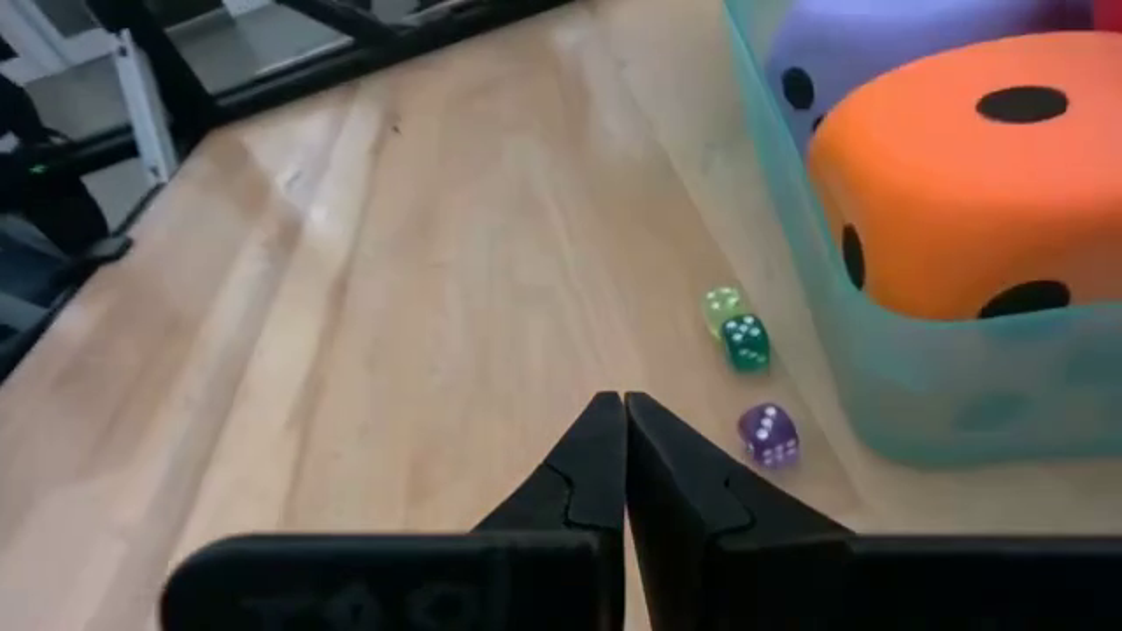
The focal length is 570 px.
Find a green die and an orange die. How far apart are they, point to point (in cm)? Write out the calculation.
Green die: at (745, 340), depth ≈ 19.8 cm
Orange die: at (965, 160), depth ≈ 12.7 cm
Offset in the image plane ≈ 5.1 cm
Depth offset = 19.8 - 12.7 = 7.1 cm
Straight-line distance = √(offset in the image plane² + depth offset²) = √(5.1² + 7.1²) = 8.7 cm
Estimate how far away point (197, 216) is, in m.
0.445
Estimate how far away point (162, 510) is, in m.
0.234
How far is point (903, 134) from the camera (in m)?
0.139
